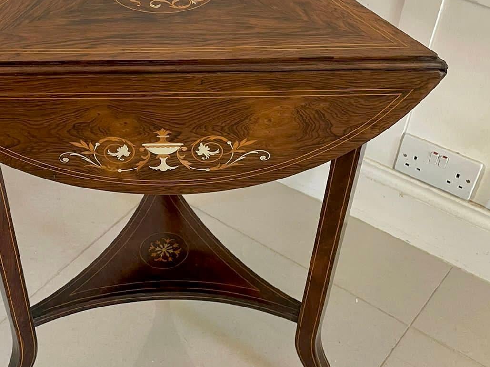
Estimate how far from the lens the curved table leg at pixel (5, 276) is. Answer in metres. 1.249
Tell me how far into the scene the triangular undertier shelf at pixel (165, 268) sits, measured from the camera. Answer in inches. 56.9
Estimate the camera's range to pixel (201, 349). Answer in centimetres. 147.1
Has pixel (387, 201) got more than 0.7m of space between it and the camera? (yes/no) yes
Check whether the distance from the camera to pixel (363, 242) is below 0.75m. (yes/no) no
